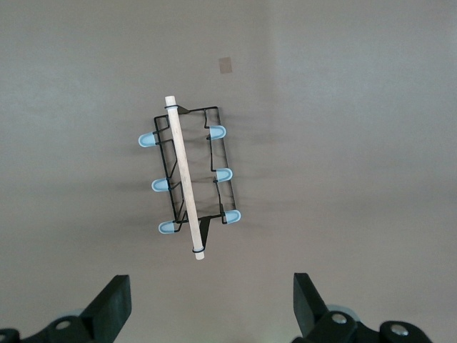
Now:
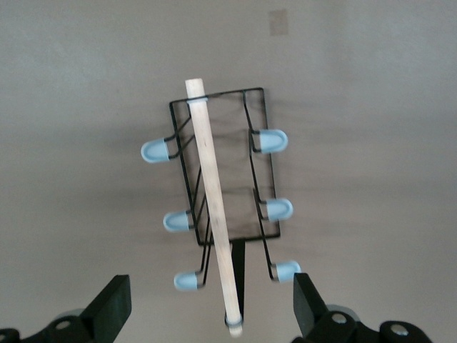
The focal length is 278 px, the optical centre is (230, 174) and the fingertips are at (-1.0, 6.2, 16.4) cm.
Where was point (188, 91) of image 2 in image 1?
[166, 102]
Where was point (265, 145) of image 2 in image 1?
[213, 135]
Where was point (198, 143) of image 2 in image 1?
[173, 132]
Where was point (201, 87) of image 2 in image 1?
[174, 100]
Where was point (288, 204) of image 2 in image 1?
[230, 171]
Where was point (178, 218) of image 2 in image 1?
[161, 182]
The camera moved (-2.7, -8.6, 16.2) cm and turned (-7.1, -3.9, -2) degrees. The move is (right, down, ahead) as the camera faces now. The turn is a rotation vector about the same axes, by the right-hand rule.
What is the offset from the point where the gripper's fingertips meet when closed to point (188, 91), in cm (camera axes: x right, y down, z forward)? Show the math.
Match in image 1: (166, 102)
Lens distortion: small
Without the rotation = (166, 102) rotated by (7.1, 3.9, 2) degrees = (187, 63)
Disparity in y = 63 − 91 = -28 px
Pixels from centre = 63 − 174 = -111 px
Depth = (focal length × move down − pixels from centre × move ahead) / disparity = (278 × (-8.6) − (-111) × 16.2) / (-28) = (-2390.8 − (-1798.2)) / (-28) = -592.6 / (-28) = 21.2 cm
Right of the camera = (x − centre x) × depth / focal length = (188 − 230) × 21.2 / 278 = -3.2 cm
Down from the camera = (y − centre y) × depth / focal length = (91 − 174) × 21.2 / 278 = -6.3 cm
From the fingertips = (right, down, depth) − fingertips = (-3.2, -6.3, 21.2) − (-1.0, 6.2, 16.4) = (-2.2, -12.5, 4.8) cm
If I closed now, would that point be between the fingertips? no
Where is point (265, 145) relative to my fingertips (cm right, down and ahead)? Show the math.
Match in image 1: (213, 135)
Lens distortion: small
Without the rotation = (213, 135) rotated by (7.1, 3.9, 2) degrees = (234, 99)
Disparity in y = 99 − 145 = -46 px
Pixels from centre = 99 − 174 = -75 px
Depth = (focal length × move down − pixels from centre × move ahead) / disparity = (278 × (-8.6) − (-75) × 16.2) / (-46) = (-2390.8 − (-1215)) / (-46) = -1175.8 / (-46) = 25.6 cm
Right of the camera = (x − centre x) × depth / focal length = (265 − 230) × 25.6 / 278 = 3.2 cm
Down from the camera = (y − centre y) × depth / focal length = (145 − 174) × 25.6 / 278 = -2.7 cm
From the fingertips = (right, down, depth) − fingertips = (3.2, -2.7, 25.6) − (-1.0, 6.2, 16.4) = (4.2, -8.9, 9.2) cm
If I closed now, would that point be between the fingertips? no
